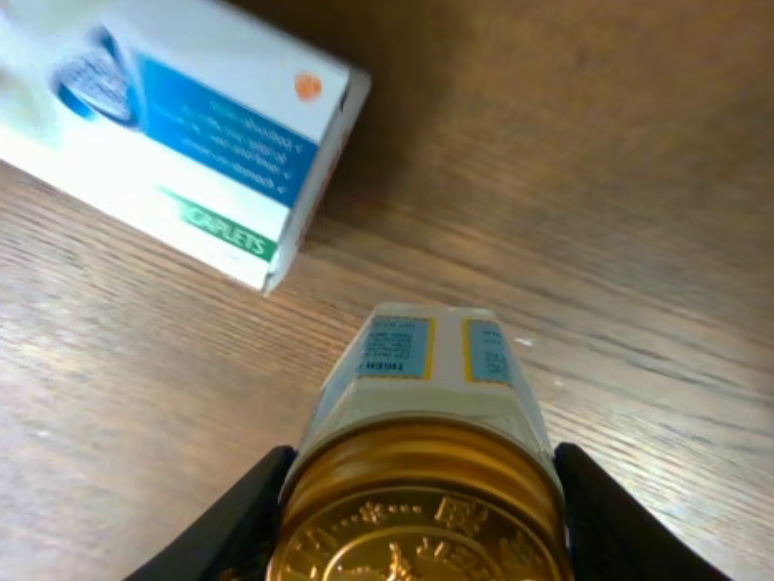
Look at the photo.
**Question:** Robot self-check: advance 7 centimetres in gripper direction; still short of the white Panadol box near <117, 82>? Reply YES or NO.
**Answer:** NO

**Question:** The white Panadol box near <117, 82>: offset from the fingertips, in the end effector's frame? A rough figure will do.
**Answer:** The gripper should go 6 centimetres to the left, 6 centimetres up and 4 centimetres forward.

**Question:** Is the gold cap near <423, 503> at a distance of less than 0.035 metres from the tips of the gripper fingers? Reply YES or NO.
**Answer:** YES

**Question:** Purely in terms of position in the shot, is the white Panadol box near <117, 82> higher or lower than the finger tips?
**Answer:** In the shot, the white Panadol box near <117, 82> appears higher than the finger tips.

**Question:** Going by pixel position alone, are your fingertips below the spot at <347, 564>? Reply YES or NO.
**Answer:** NO.

